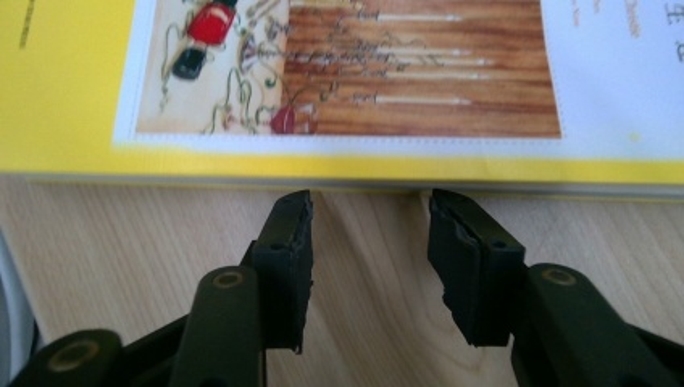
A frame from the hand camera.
### is pixel [668, 147] further away than 16 cm from cam
True or false?
false

### Is a book visible? True or false?
true

### How much distance separates the camera from pixel [663, 274]?
11.0 cm

